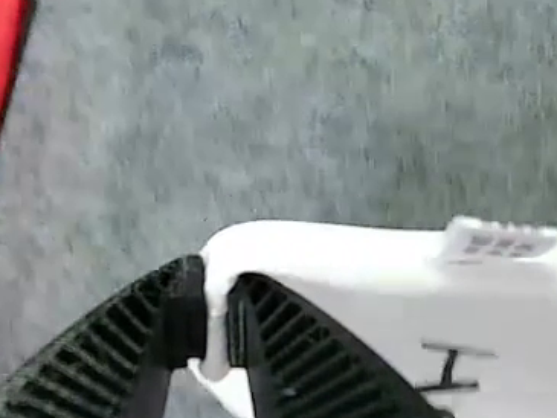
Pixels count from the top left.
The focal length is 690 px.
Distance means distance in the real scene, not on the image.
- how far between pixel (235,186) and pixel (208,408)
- They're about 6.3 cm apart.
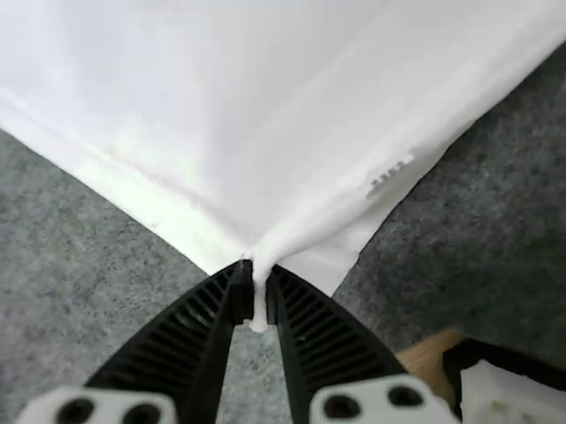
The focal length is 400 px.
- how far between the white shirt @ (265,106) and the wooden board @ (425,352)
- They're about 10.5 cm apart.
